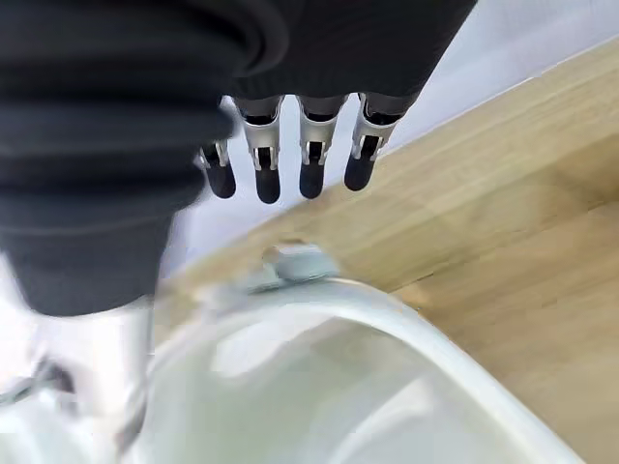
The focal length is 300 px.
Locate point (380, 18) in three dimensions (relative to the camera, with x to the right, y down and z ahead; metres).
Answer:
(0.016, -0.042, 0.056)

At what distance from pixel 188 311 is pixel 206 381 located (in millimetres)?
57

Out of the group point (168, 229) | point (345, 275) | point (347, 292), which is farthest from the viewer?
point (345, 275)

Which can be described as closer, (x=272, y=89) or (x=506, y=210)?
(x=272, y=89)

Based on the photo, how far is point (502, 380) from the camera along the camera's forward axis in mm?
151

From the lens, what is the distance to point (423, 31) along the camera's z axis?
61mm

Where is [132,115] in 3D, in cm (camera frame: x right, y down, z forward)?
(-2.4, -1.9, 4.5)

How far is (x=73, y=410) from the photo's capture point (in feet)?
0.230

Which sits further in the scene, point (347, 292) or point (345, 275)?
point (345, 275)

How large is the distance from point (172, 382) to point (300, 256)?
0.076 meters

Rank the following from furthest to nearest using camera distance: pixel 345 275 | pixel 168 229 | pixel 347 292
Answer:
pixel 345 275 > pixel 347 292 > pixel 168 229

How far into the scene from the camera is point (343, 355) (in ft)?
0.483

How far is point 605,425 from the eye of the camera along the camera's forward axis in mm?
129

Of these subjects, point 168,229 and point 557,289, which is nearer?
point 168,229

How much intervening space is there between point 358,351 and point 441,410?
43 mm

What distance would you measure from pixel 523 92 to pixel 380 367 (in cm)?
14.3

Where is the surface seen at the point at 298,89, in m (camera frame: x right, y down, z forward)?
(0.001, -0.038, 0.074)

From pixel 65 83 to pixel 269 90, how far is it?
4.4 centimetres

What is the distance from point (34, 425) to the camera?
3.16 inches

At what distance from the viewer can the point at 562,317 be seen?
149 mm

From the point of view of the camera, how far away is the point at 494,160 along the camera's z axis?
5.94 inches

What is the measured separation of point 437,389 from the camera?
138 mm

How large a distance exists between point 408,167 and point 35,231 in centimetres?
15.1
